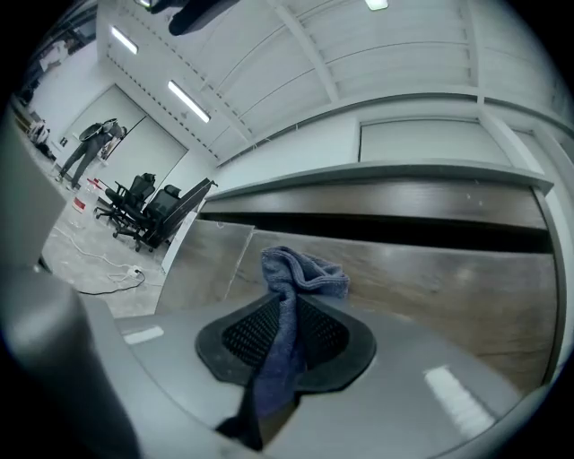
**Question:** which one is more distant point <330, 173> or the cloth at <301, 273>
**Answer:** point <330, 173>

**Question:** From the camera's point of view, is point <316, 159> more than 200cm away? (yes/no)
**Answer:** no

**Question:** Depth to point <302, 260>, please. Report lengths in centimeters. Digits only.
**Answer:** 10.4

**Question:** Give the depth of point <230, 257> relative to the camera. Report lengths in centimeters. Digits only.
**Answer:** 20.4

**Question:** What distance separates point <183, 282> from the camera? Report lengths in centimeters. Digits only.
**Answer:** 26.0

**Question:** Please compare point <238, 197> and point <189, 192> and say which is nearer to the camera.
**Answer:** point <238, 197>

